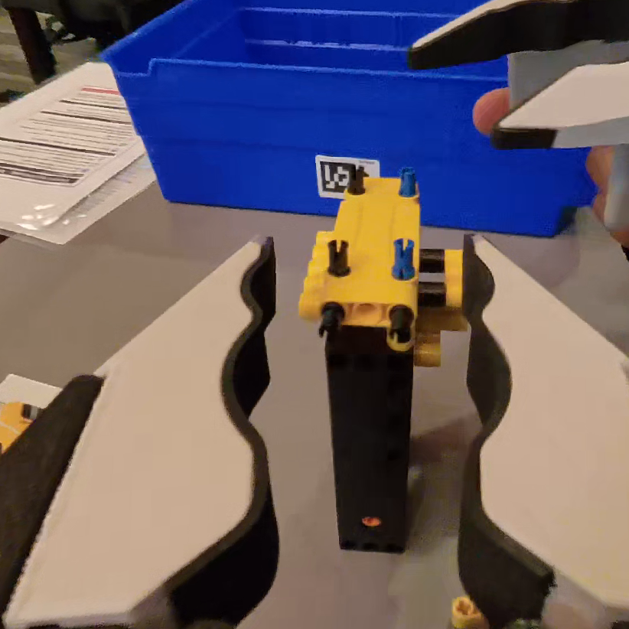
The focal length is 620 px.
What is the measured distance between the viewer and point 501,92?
0.768 feet

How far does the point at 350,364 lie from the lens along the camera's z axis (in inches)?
6.45

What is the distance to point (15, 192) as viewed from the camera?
465 mm

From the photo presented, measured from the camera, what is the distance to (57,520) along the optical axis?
0.075 metres

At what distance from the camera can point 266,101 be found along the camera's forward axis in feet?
1.175

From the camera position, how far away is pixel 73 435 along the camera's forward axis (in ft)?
0.283

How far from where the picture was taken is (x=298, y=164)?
387 millimetres

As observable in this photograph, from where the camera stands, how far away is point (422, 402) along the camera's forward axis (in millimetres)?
283
